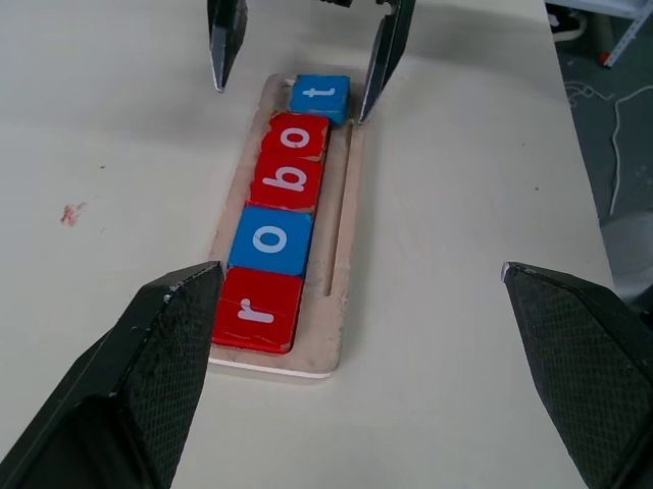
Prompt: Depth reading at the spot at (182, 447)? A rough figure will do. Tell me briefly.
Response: Roughly 8 cm from the viewpoint.

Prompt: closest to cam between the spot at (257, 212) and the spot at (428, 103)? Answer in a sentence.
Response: The closer one is the spot at (257, 212).

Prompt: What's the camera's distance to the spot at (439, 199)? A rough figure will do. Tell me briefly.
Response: Somewhere near 20 cm.

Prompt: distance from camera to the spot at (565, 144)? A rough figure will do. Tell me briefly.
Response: About 23 cm from the camera.

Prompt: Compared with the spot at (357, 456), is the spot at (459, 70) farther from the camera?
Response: Yep

